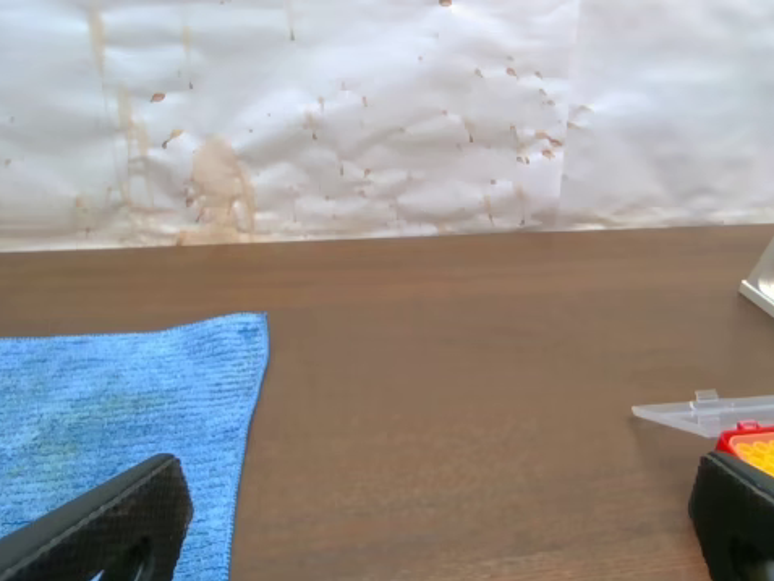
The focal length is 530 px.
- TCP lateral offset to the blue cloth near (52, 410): 10.5 inches to the left.
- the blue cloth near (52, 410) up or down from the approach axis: Down.
